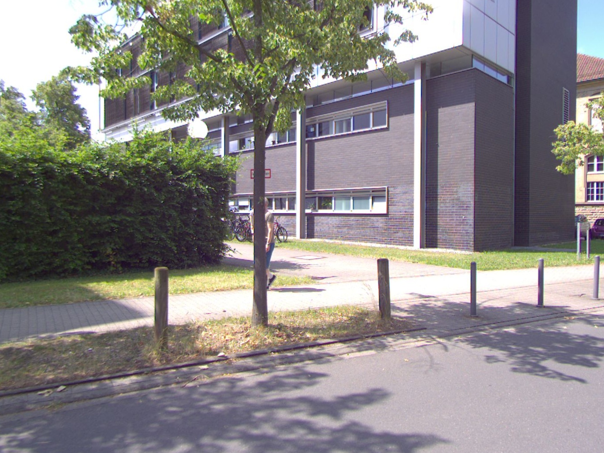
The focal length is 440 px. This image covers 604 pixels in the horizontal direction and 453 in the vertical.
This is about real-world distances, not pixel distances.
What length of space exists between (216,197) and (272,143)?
14.3 meters

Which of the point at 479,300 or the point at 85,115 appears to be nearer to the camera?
the point at 479,300

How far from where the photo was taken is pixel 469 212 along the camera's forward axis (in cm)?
1741

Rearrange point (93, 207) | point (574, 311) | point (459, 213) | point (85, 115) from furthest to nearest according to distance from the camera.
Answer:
1. point (85, 115)
2. point (459, 213)
3. point (93, 207)
4. point (574, 311)

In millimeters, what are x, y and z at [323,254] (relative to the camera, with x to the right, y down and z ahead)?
(679, 853, 13927)

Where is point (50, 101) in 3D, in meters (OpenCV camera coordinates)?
(-29.82, -14.26, 51.14)

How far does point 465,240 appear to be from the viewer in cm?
1753

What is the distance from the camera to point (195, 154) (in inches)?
474

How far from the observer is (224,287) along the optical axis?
823 centimetres

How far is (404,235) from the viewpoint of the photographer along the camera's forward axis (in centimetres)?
1948

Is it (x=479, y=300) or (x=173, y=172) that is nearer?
(x=479, y=300)

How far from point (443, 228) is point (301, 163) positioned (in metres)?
8.69

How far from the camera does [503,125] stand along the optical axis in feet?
64.0

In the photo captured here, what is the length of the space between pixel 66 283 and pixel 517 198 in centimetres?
2056

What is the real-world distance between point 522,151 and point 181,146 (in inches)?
678

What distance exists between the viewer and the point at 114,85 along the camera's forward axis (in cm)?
503

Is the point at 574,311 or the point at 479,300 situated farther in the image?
the point at 479,300

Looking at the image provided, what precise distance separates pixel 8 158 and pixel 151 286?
4.22 metres

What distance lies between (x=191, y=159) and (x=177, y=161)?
436 mm

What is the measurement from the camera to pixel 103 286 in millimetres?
7891

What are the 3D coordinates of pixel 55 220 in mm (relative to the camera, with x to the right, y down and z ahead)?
(-5291, -134, 9299)

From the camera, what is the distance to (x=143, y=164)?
1043cm

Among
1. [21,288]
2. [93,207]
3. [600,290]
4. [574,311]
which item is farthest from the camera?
[93,207]
